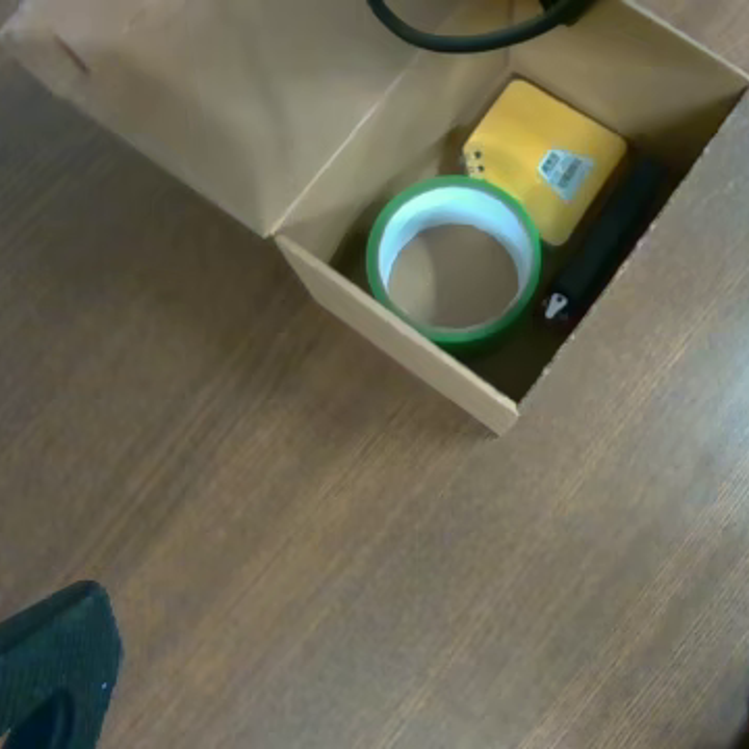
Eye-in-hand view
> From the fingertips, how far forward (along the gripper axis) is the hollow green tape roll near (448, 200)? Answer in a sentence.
Projected onto the approach axis, the distance from the fingertips to the hollow green tape roll comes to 0.306 m.
